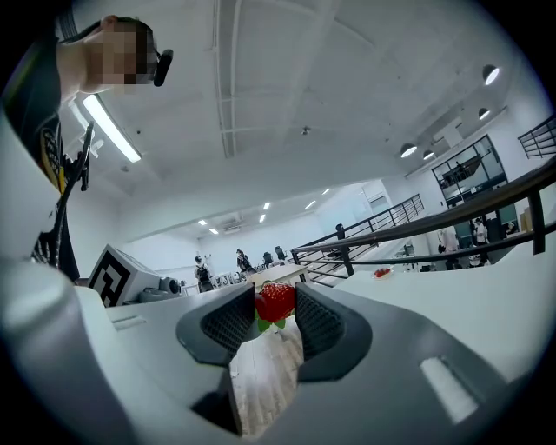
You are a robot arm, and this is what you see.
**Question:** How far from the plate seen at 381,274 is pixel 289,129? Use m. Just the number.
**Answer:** 3.36

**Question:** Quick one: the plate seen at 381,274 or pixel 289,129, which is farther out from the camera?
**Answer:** pixel 289,129

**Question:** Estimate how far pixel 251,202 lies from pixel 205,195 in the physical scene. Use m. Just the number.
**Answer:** 1.02

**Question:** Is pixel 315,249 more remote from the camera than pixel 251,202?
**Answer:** no

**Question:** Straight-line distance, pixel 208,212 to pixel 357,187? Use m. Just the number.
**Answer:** 6.18

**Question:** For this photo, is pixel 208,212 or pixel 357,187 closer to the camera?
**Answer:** pixel 208,212

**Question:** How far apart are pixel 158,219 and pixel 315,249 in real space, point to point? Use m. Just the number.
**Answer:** 3.18

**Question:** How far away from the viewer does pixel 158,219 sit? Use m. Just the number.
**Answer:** 2.28

